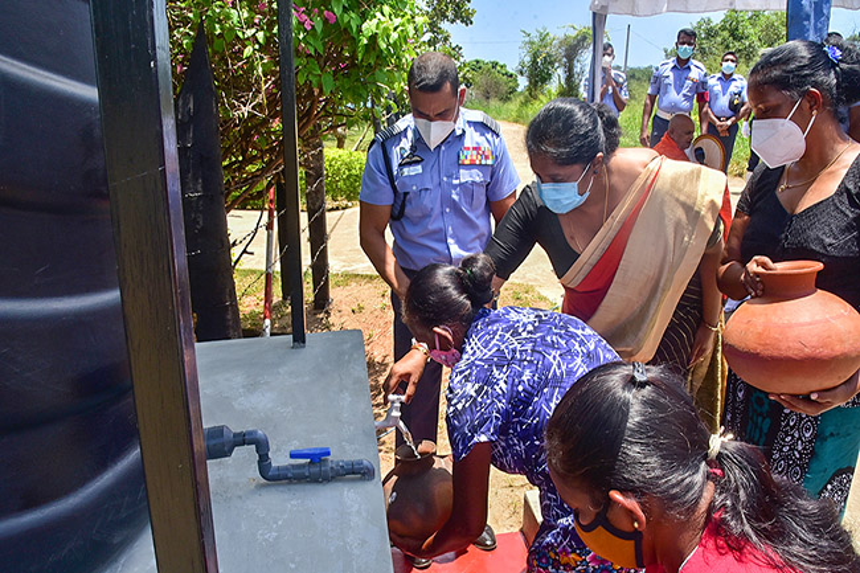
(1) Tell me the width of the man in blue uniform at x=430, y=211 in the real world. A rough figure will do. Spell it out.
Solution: forty-two centimetres
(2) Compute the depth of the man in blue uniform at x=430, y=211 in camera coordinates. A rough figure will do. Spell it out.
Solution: two hundred sixty-three centimetres
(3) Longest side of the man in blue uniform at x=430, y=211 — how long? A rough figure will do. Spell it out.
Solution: one hundred forty-eight centimetres
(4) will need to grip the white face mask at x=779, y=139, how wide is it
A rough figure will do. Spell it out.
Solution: fifteen centimetres
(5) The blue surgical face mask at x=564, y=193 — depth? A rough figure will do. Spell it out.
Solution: two hundred fifteen centimetres
